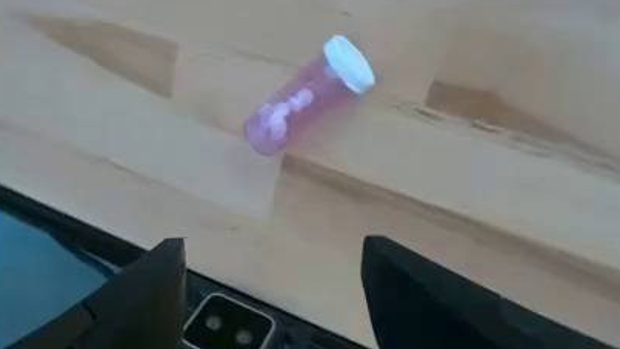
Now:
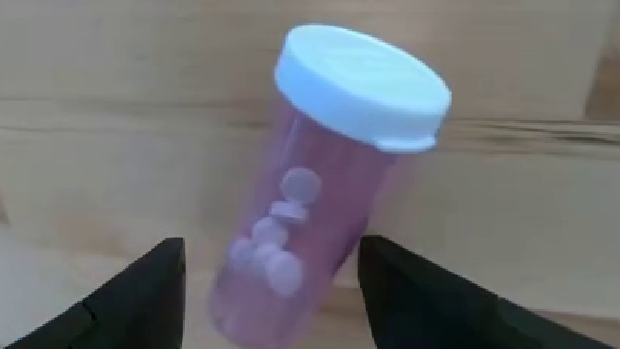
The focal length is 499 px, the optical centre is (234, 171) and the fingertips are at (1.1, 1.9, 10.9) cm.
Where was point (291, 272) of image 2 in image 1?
[281, 130]
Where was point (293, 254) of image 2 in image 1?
[285, 122]
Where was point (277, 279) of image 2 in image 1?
[275, 130]
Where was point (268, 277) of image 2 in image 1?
[271, 127]
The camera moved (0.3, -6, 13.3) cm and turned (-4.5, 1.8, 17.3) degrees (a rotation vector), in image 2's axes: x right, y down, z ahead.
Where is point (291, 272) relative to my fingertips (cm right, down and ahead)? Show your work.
In image 1: (281, 130)
Lens distortion: small
Without the rotation = (281, 130) rotated by (4.5, -1.8, -17.3) degrees = (246, 81)
Disparity in y = 81 - 272 = -191 px
Pixels from centre = 81 - 171 = -90 px
Depth = (focal length * move down - pixels from centre * move ahead) / disparity = (499 * (-6) - (-90) * 13.3) / (-191) = (-2994 - (-1197)) / (-191) = -1797 / (-191) = 9.4 cm
Right of the camera = (x - centre x) * depth / focal length = (291 - 234) * 9.4 / 499 = 1.1 cm
Down from the camera = (y - centre y) * depth / focal length = (272 - 171) * 9.4 / 499 = 1.9 cm
From the fingertips = (right, down, depth) - fingertips = (1.1, 1.9, 9.4) - (1.1, 1.9, 10.9) = (0.0, 0.0, -1.5) cm
Between the fingers? yes
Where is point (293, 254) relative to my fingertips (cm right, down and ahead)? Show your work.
In image 1: (285, 122)
Lens distortion: small
Without the rotation = (285, 122) rotated by (4.5, -1.8, -17.3) degrees = (247, 72)
Disparity in y = 72 - 254 = -182 px
Pixels from centre = 72 - 171 = -99 px
Depth = (focal length * move down - pixels from centre * move ahead) / disparity = (499 * (-6) - (-99) * 13.3) / (-182) = (-2994 - (-1316.7)) / (-182) = -1677.3 / (-182) = 9.2 cm
Right of the camera = (x - centre x) * depth / focal length = (293 - 234) * 9.2 / 499 = 1.1 cm
Down from the camera = (y - centre y) * depth / focal length = (254 - 171) * 9.2 / 499 = 1.5 cm
From the fingertips = (right, down, depth) - fingertips = (1.1, 1.5, 9.2) - (1.1, 1.9, 10.9) = (0.0, -0.4, -1.7) cm
Between the fingers? yes
